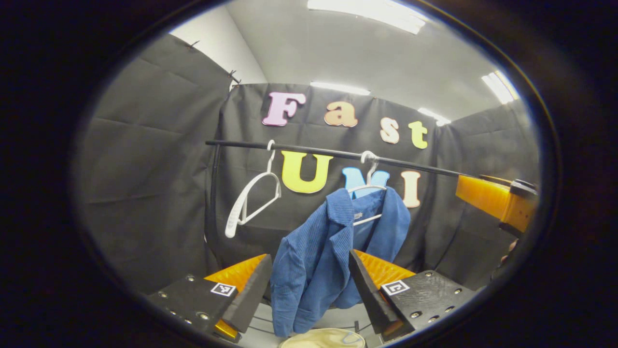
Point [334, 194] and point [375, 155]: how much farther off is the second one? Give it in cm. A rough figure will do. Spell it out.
seven centimetres
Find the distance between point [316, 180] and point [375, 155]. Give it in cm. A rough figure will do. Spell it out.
sixty centimetres
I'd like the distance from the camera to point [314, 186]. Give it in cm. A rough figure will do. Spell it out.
ninety-five centimetres
